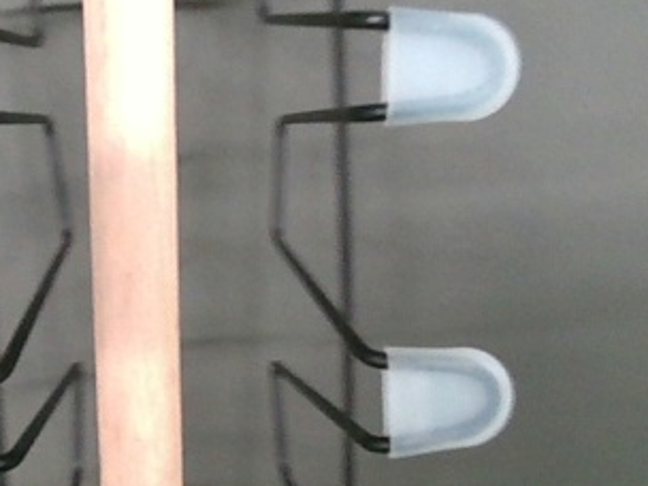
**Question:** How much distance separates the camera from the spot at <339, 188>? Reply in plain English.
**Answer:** Close to 36 centimetres.

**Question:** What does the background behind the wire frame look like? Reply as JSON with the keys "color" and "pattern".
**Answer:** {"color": "grey", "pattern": "plain"}

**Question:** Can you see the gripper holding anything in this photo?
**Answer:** No, I can't see a gripper holding anything in this photo.

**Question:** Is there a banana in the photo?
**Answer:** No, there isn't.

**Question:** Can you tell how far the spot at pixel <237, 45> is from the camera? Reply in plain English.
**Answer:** 34 centimetres or so.

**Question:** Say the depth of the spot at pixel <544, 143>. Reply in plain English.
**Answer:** It's about 38 centimetres away.

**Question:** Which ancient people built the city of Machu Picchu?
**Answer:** Machu Picchu was built by the Inca in the 15th century.

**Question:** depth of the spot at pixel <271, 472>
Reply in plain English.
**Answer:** It's roughly 38 centimetres from the lens.

